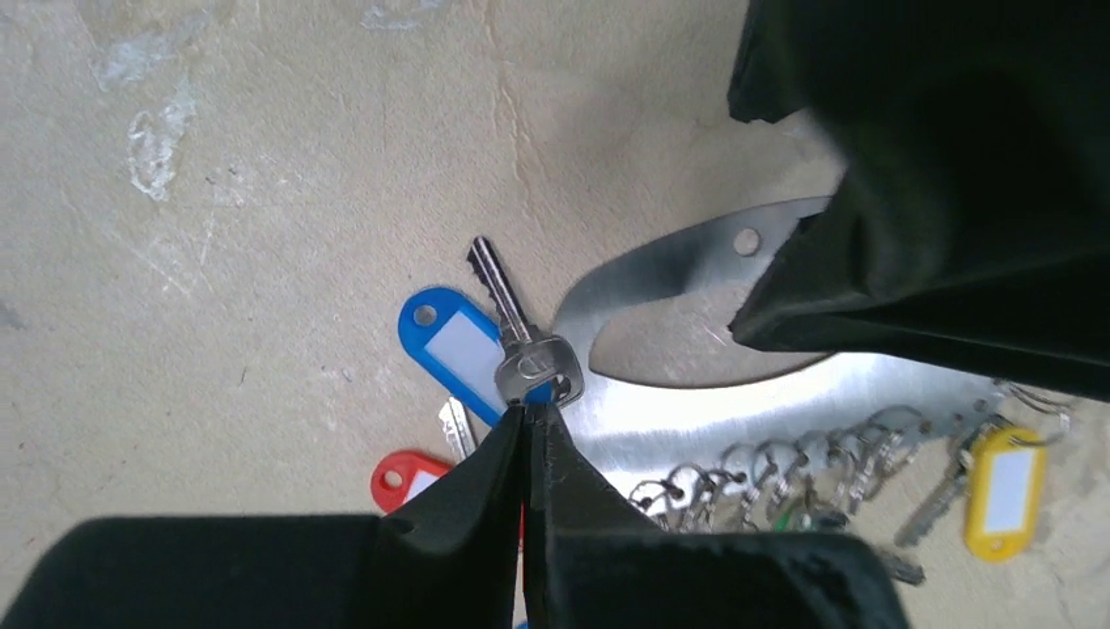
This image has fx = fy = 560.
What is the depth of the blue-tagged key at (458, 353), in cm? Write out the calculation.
Actual size ≈ 2.3 cm
Endpoints: (436, 378), (490, 320)
Size in pixels = √((490 - 436)² + (378 - 320)²) = 79 px
Depth = focal length · actual size / size in pixels = 560 · 2.3 / 79 = 16.3 cm
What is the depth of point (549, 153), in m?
0.15
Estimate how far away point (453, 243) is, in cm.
15.6
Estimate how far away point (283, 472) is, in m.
0.17
